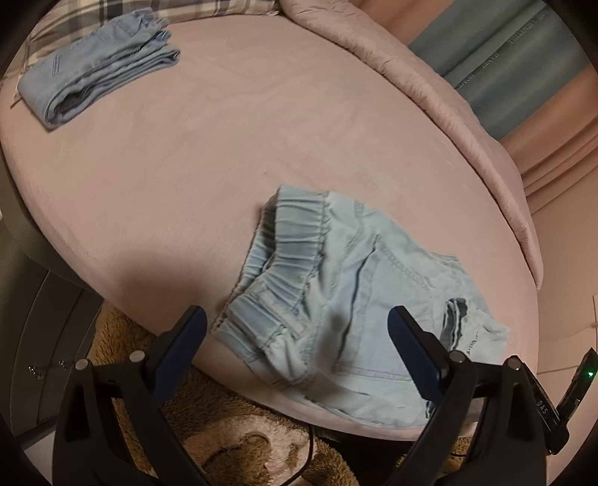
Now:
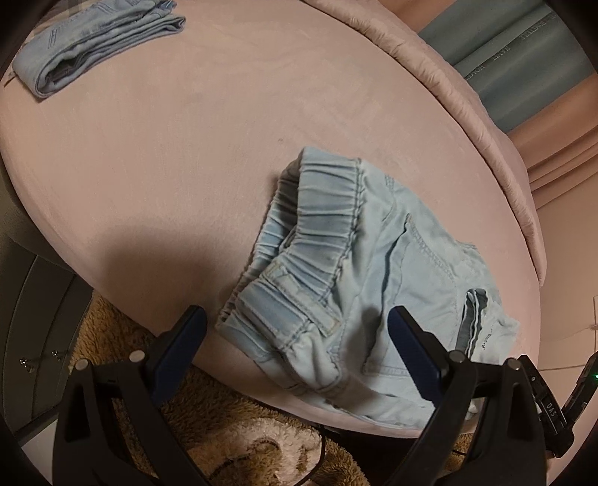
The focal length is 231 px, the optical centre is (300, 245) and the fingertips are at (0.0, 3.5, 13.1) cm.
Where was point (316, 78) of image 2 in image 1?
[301, 107]
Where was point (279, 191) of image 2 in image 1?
[263, 220]
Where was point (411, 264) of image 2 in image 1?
[382, 278]
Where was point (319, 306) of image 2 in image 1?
[290, 314]
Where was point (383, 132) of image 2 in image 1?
[365, 156]
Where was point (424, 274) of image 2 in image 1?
[397, 287]
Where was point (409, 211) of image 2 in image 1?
[379, 232]
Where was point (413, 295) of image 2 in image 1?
[384, 306]
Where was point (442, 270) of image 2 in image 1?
[416, 282]
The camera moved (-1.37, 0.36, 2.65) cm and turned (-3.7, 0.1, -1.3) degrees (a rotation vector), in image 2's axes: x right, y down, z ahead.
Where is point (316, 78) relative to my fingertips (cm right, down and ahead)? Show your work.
In image 1: (301, 107)
Lens distortion: too large to triangulate
Depth ≈ 21.7 cm
Right of the camera ≈ 1.9 cm
Down from the camera ≈ -19.5 cm
Offset = (right, down, depth) - fingertips = (1.9, -19.5, 21.7) - (0.0, 3.5, 13.1) = (1.9, -23.0, 8.6) cm
Between the fingers? no
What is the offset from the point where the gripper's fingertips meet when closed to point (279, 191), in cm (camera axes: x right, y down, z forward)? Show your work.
In image 1: (263, 220)
Lens distortion: small
Without the rotation = (263, 220) rotated by (3.7, -0.1, 1.3) degrees = (263, 204)
Shift in x = 263 - 279 = -16 px
Pixels from centre = 263 - 300 = -37 px
Depth = (focal length · move right - pixels from centre · move ahead) / shift = (231 · (-1.37) - (-37) · 2.65) / (-16) = (-316.47 - (-98.05)) / (-16) = -218.42 / (-16) = 13.7 cm
Right of the camera = (x - centre x) · depth / focal length = (279 - 300) · 13.7 / 231 = -1.2 cm
Down from the camera = (y - centre y) · depth / focal length = (191 - 245) · 13.7 / 231 = -3.2 cm
Offset = (right, down, depth) - fingertips = (-1.2, -3.2, 13.7) - (0.0, 3.5, 13.1) = (-1.2, -6.7, 0.6) cm
Between the fingers? no
